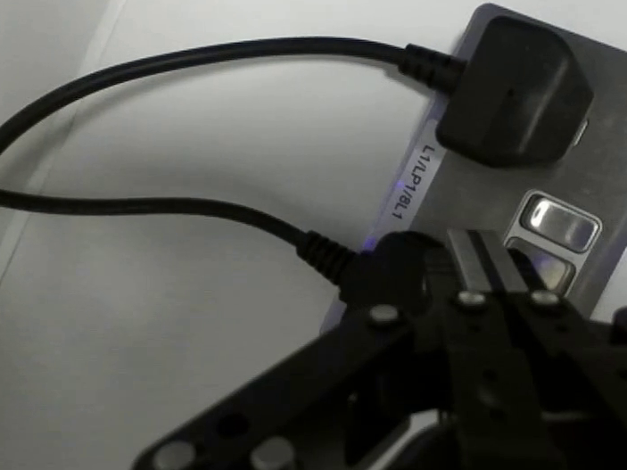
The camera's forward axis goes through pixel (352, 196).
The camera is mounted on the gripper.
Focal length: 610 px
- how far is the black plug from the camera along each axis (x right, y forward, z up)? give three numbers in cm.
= [5.6, 20.0, 3.5]
